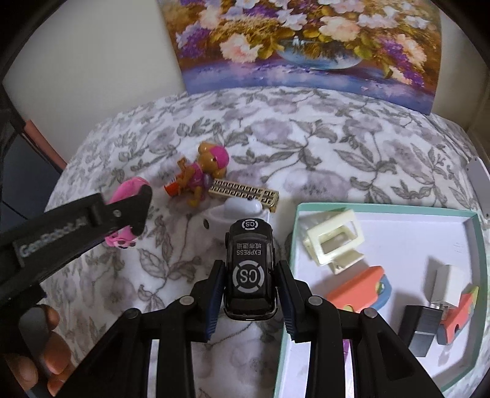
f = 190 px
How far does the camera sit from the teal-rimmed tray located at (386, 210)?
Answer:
It's about 15.6 centimeters away.
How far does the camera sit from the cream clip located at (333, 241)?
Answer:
It's about 15.4 centimeters away.
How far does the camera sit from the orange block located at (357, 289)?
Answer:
It's about 13.2 centimeters away.
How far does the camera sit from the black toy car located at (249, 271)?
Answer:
It's about 10.7 centimeters away.
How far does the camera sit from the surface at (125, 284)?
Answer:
It's about 19.7 centimeters away.
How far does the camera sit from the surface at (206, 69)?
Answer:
It's about 31.9 centimeters away.
